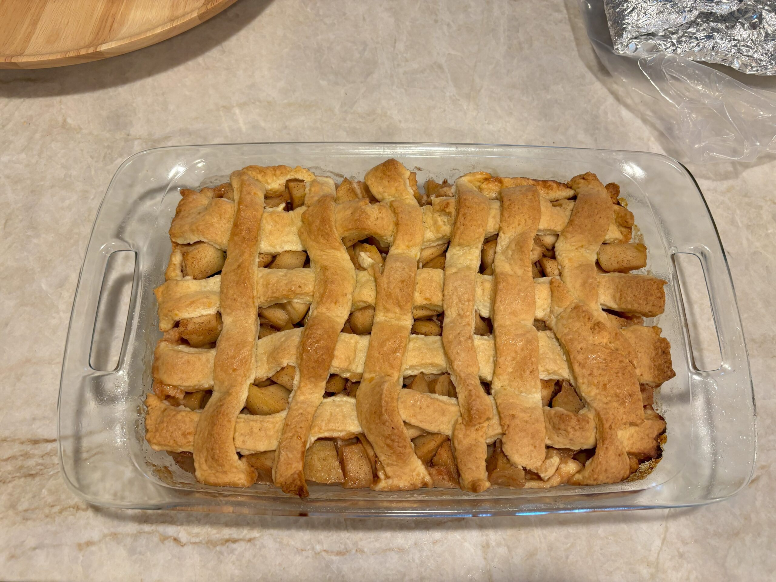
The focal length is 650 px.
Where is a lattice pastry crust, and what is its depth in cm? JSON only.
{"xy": [405, 334], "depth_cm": 33.6}
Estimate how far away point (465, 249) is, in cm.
35.7
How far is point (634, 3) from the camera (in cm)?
46.4
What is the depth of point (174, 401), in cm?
35.1
